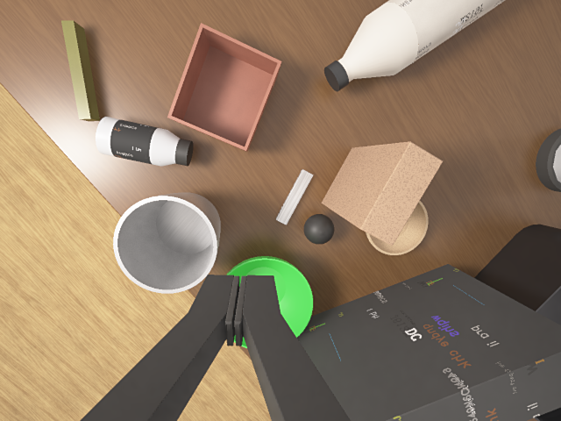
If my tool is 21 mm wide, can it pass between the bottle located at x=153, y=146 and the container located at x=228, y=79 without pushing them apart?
no
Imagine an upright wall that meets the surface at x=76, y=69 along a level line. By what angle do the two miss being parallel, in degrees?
89 deg
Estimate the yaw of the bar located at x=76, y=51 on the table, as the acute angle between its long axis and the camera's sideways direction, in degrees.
86 deg
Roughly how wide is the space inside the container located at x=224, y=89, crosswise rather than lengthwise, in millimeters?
82 mm
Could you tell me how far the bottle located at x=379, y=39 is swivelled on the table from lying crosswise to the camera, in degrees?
33 deg
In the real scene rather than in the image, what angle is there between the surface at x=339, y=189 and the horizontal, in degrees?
90 deg
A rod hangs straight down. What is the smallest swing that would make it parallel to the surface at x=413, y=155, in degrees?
90 deg
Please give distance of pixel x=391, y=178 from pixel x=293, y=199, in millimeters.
162 mm
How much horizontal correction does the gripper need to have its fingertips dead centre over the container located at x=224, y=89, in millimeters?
117 mm
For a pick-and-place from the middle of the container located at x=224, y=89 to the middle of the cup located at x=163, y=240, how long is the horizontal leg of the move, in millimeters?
166 mm
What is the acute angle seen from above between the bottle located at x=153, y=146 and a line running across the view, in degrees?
12 deg
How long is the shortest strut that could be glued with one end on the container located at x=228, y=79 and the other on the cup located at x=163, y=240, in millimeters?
69 mm
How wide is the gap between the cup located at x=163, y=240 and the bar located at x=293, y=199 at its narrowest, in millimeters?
71 mm
